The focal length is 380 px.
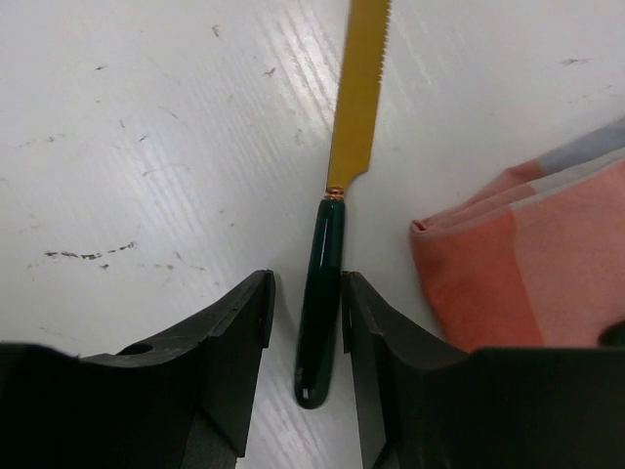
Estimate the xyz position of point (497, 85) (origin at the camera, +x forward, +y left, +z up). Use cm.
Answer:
(13.8, -6.4, 5.3)

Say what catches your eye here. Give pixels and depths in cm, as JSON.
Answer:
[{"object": "gold blade", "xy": [358, 88], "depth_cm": 14.2}]

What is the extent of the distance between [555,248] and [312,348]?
3.71 inches

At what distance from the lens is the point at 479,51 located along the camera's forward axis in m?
0.138

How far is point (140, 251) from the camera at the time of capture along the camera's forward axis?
157 millimetres

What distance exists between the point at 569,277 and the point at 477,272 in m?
0.034

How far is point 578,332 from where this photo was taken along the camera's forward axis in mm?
138

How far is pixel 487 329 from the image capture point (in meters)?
0.138

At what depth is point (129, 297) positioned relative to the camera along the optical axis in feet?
0.522

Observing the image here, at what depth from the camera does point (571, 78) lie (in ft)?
0.446

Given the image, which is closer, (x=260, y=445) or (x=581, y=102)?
(x=581, y=102)

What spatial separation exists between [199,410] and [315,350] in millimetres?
83

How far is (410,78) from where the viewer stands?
0.140m

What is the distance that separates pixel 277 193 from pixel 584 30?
0.408ft

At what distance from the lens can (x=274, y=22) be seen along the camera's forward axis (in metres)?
0.143

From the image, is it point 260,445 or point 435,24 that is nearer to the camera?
point 435,24

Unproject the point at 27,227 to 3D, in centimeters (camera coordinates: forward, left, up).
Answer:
(16.0, 12.4, 0.2)
